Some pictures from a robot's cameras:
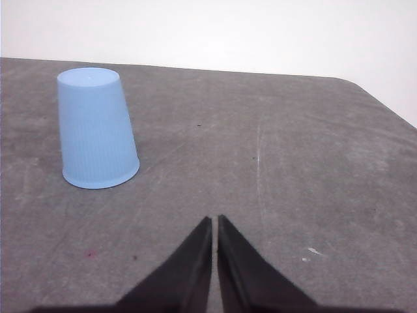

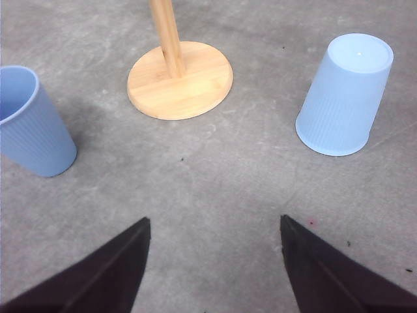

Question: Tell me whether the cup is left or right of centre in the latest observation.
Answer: Right

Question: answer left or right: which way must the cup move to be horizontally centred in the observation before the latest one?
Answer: Right

